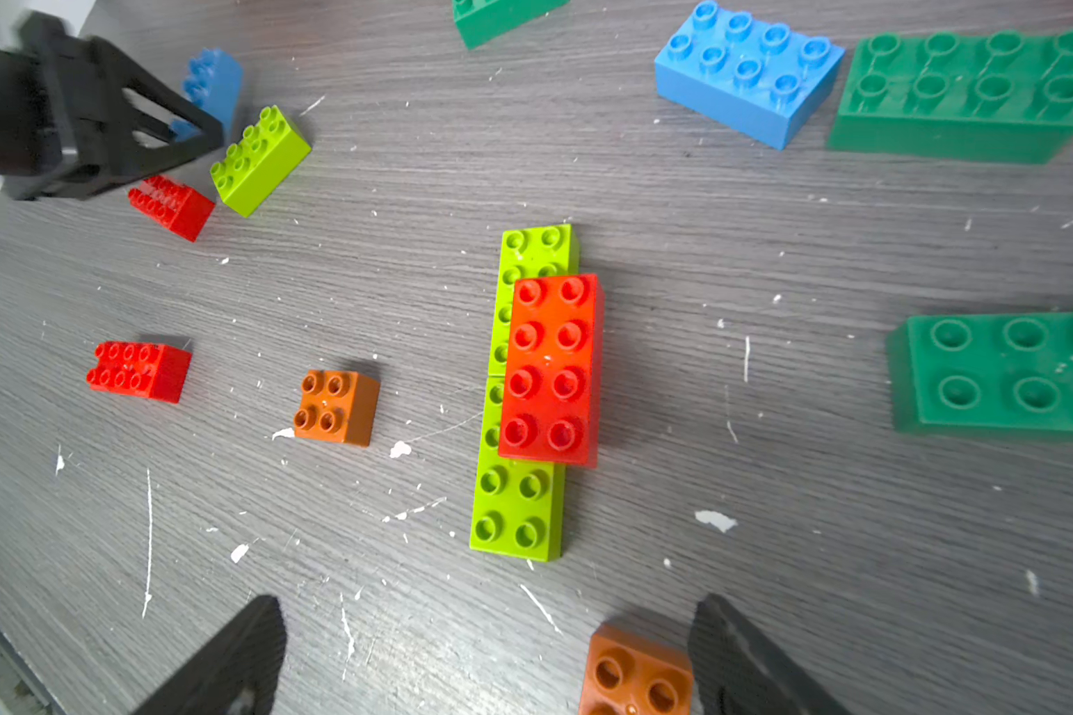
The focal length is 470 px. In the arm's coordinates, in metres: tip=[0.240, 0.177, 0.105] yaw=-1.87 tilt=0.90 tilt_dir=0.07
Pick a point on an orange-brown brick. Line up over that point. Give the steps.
Orange-brown brick: pixel (638, 675)
Where the gripper would land: (601, 581)
Offset right in the image ≈ 0.014 m
Offset up in the image ≈ -0.024 m
Image right, in the arm's axes = (cos(yaw), sin(yaw)) = (cos(-1.87), sin(-1.87)) = (-0.295, -0.956)
Image up, in the arm's axes = (-sin(yaw), cos(yaw)) = (0.956, -0.295)
Move = offset right * image right + offset up * image up = 0.014 * (-0.295, -0.956) + (-0.024) * (0.956, -0.295) = (-0.027, -0.006) m
Goal = tip + move = (0.240, 0.177) + (-0.027, -0.006) = (0.213, 0.171) m
Length of the move = sqrt((-0.027)^2 + (-0.006)^2) = 0.028 m
Lined up before the move (within 0.02 m)? 0.028 >= 0.02, so no
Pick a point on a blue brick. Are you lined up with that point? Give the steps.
Blue brick: pixel (739, 69)
Where the gripper would land: (601, 581)
Offset right in the image ≈ 0.073 m
Offset up in the image ≈ 0.176 m
Image right, in the arm's axes = (cos(yaw), sin(yaw)) = (cos(-1.87), sin(-1.87)) = (-0.295, -0.956)
Image up, in the arm's axes = (-sin(yaw), cos(yaw)) = (0.956, -0.295)
Move = offset right * image right + offset up * image up = 0.073 * (-0.295, -0.956) + 0.176 * (0.956, -0.295) = (0.147, -0.122) m
Goal = tip + move = (0.240, 0.177) + (0.147, -0.122) = (0.387, 0.055) m
Length of the move = sqrt(0.147^2 + (-0.122)^2) = 0.191 m
Lined up (within 0.02 m)? 0.191 >= 0.02, so no
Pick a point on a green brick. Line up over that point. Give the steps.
Green brick: pixel (944, 95)
Where the gripper would land: (601, 581)
Offset right in the image ≈ 0.129 m
Offset up in the image ≈ 0.142 m
Image right, in the arm's axes = (cos(yaw), sin(yaw)) = (cos(-1.87), sin(-1.87)) = (-0.295, -0.956)
Image up, in the arm's axes = (-sin(yaw), cos(yaw)) = (0.956, -0.295)
Move = offset right * image right + offset up * image up = 0.129 * (-0.295, -0.956) + 0.142 * (0.956, -0.295) = (0.098, -0.165) m
Goal = tip + move = (0.240, 0.177) + (0.098, -0.165) = (0.338, 0.012) m
Length of the move = sqrt(0.098^2 + (-0.165)^2) = 0.192 m
Lined up before the move (within 0.02 m)? 0.192 >= 0.02, so no
